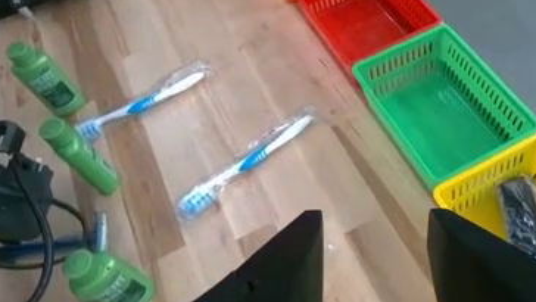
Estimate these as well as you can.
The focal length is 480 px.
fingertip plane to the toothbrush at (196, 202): 31.5 cm.
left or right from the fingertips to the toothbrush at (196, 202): Left.
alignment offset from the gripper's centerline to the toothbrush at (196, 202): 14.7 cm left, then 15.9 cm down.
